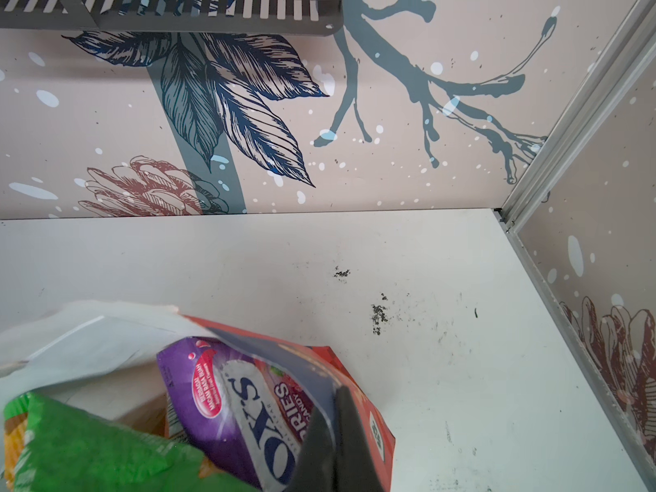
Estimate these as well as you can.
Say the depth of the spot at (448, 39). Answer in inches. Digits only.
14.5
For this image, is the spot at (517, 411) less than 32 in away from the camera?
yes
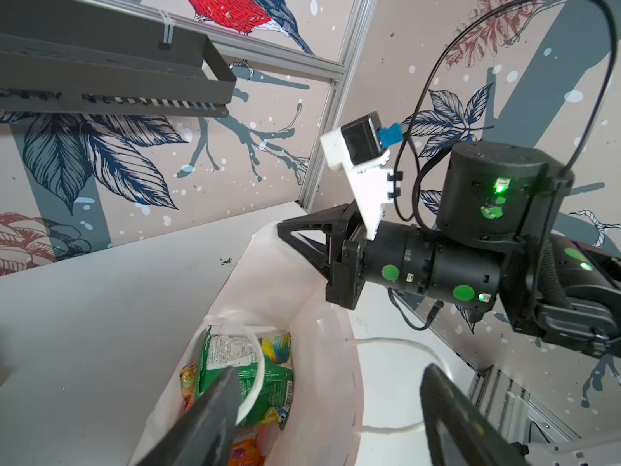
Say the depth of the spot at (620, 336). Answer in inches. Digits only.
6.6
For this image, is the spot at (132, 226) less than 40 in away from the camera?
yes
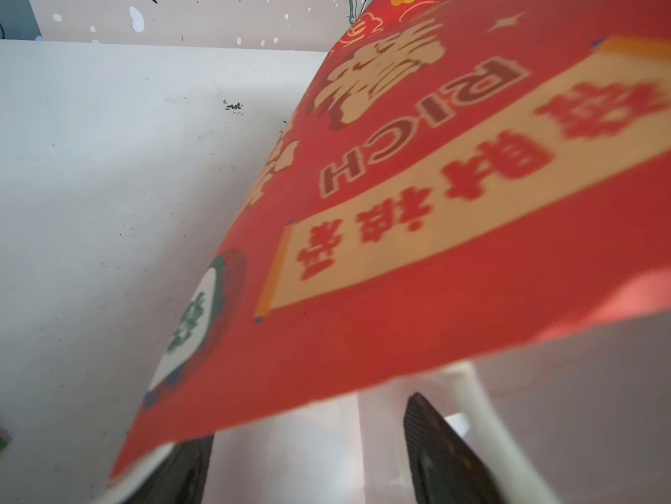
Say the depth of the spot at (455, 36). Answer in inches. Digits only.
4.5
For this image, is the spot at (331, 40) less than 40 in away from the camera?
yes
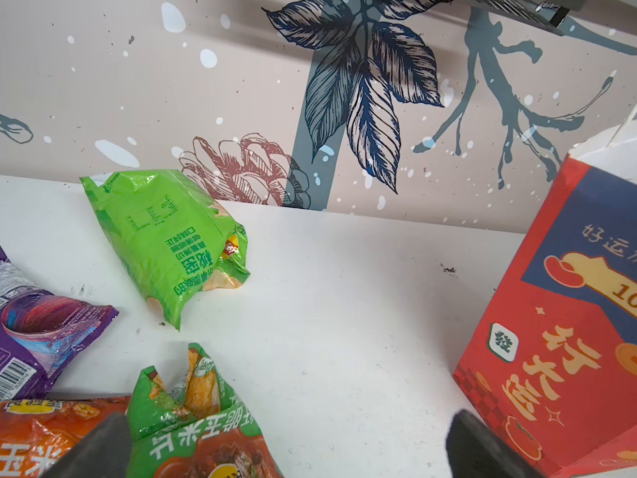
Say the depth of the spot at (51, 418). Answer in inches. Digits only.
7.8
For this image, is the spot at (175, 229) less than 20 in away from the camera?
yes
